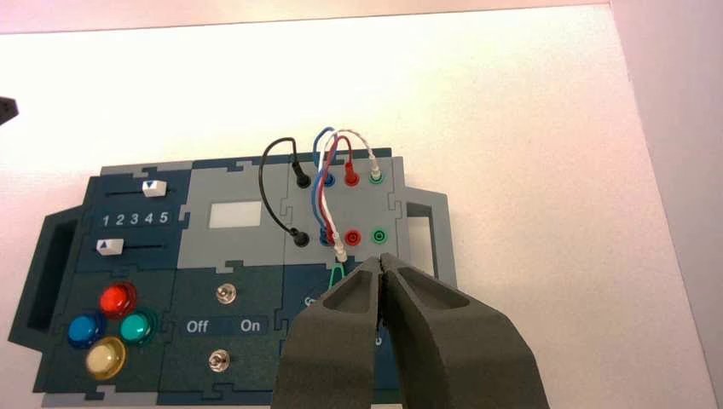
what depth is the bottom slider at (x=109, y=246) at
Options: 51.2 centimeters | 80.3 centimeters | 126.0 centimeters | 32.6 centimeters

32.6 centimeters

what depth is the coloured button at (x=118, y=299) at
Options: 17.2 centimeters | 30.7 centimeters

30.7 centimeters

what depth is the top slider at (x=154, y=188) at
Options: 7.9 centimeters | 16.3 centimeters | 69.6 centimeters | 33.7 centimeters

33.7 centimeters

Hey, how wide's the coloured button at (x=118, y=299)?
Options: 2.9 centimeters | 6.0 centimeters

2.9 centimeters

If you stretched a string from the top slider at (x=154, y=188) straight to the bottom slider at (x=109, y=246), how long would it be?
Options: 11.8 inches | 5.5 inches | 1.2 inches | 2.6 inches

2.6 inches

